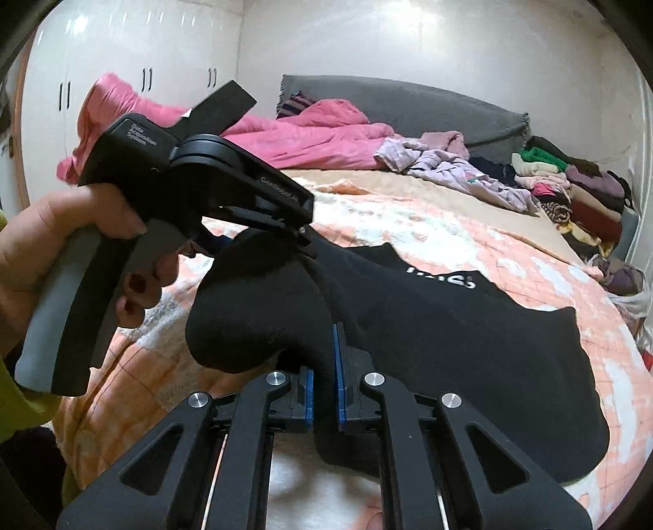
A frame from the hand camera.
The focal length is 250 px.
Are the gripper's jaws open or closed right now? Closed, or nearly so, on dark fabric
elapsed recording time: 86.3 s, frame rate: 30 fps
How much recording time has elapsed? 86.3 s
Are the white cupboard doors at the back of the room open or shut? The white cupboard doors are shut.
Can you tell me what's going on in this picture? A hand-held gripper is holding a black garment over a bed with a patterned cover, with a pink blanket, other cloths and a pile of clothes further back.
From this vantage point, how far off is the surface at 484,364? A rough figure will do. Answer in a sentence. Relative to the camera, the surface at 484,364 sits at a depth of 7 inches.
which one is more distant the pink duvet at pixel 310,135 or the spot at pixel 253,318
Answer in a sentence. Out of the pink duvet at pixel 310,135 and the spot at pixel 253,318, the one further from the camera is the pink duvet.
